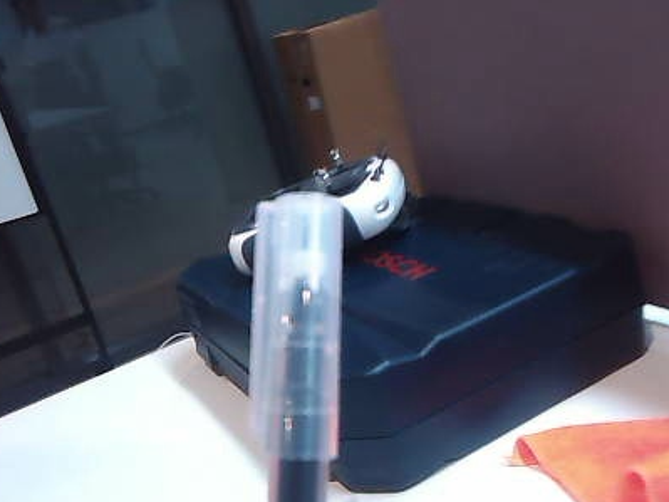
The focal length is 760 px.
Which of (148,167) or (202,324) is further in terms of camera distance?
(148,167)

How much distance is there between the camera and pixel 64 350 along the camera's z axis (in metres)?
2.58

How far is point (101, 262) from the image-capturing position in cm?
271.5

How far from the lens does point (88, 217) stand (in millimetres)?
2680

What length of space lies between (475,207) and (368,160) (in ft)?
0.36

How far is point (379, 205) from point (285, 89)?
7.644 feet

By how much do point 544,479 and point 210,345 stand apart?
1.114 feet

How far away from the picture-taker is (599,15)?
520 mm

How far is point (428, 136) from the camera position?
2.518ft

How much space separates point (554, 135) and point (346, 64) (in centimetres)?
212.1

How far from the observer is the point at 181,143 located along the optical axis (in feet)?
9.33

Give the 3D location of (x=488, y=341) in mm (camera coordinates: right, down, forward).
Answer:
(100, 58, 486)

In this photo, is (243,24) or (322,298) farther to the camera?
(243,24)

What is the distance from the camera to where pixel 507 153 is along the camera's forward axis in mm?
665

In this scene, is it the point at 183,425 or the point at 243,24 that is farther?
the point at 243,24

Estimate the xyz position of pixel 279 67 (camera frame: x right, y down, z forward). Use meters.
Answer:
(-0.204, -0.674, 2.873)

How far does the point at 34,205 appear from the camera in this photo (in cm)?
225.5

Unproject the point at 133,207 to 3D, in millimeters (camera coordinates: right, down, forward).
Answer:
(-718, -154, 2768)

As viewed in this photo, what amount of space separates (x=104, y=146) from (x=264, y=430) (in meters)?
2.73

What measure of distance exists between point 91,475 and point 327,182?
12.29 inches

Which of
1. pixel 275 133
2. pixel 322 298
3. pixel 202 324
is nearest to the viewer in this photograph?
pixel 322 298

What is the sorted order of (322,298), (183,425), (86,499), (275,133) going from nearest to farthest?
(322,298) < (86,499) < (183,425) < (275,133)

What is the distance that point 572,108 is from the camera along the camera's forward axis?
1.881 ft
